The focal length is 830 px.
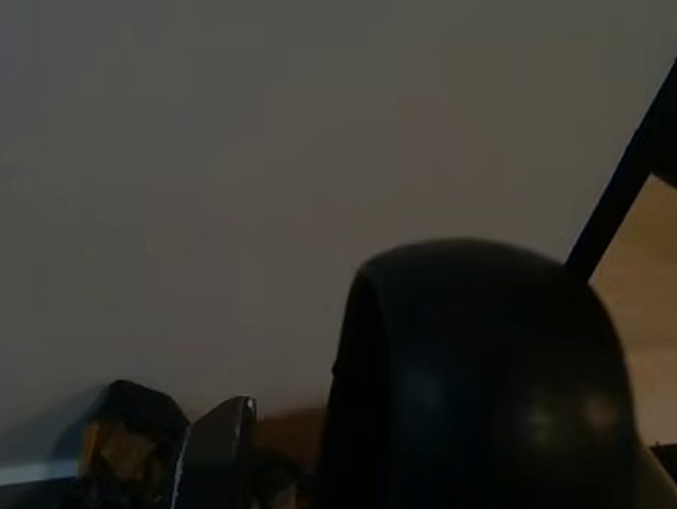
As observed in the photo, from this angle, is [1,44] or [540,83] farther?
[540,83]

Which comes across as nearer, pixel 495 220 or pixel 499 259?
pixel 499 259

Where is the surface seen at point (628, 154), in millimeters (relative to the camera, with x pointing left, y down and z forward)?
(-196, -68, 586)

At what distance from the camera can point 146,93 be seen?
1.408ft

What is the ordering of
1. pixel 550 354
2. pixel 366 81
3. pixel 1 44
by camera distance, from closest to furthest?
pixel 550 354, pixel 1 44, pixel 366 81

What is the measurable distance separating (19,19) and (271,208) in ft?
0.615

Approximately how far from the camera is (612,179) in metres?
0.598

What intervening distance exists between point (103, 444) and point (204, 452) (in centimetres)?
45.6

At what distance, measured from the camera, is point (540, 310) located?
79 mm

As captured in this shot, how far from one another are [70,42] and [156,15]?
44 millimetres

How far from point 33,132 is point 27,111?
13 millimetres

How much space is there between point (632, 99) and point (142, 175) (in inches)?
12.43

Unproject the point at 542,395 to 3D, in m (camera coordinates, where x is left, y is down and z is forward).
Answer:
(-0.017, 0.012, 0.074)

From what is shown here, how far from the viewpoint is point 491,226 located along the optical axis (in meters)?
0.589

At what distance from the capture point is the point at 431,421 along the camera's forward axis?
0.242 ft

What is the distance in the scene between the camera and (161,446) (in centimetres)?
53.6

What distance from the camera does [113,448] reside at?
517 mm

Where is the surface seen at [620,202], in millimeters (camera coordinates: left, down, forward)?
(-200, -38, 617)

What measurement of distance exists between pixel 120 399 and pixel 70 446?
0.298 ft

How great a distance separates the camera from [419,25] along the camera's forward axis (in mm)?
456

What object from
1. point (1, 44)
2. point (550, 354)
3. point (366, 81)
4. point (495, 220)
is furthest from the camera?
point (495, 220)

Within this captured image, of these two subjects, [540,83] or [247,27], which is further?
[540,83]

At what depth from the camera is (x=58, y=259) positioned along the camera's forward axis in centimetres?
48.5
